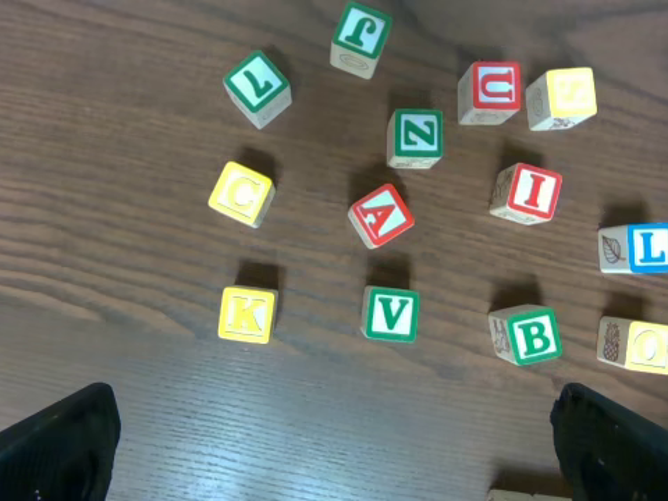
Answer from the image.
### If objects were handed over in order from the top of the image to the bottom, which of the wooden cube near (636, 343) or the wooden block near (363, 27) would be handed over first?
the wooden block

### Suppose the wooden cube near (636, 343) and the wooden block near (363, 27) switched positions. On which side of the wooden cube near (636, 343) would the wooden block near (363, 27) then be, right or left?
right

### If your gaze crosses the photo side to side and lands on the wooden block near (363, 27) later than the wooden cube near (636, 343), which edge is it heading toward, right or left?
left

